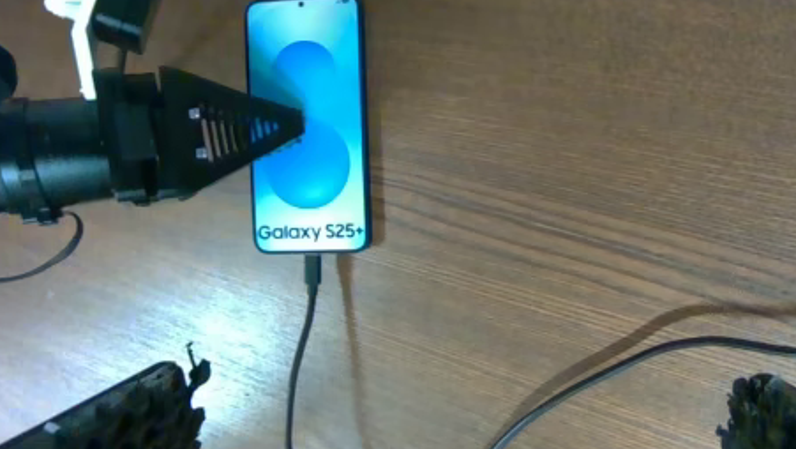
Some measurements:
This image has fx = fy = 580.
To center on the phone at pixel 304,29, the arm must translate left.
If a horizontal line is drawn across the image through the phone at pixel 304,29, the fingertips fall below it.
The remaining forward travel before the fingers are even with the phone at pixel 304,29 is 29.6cm.
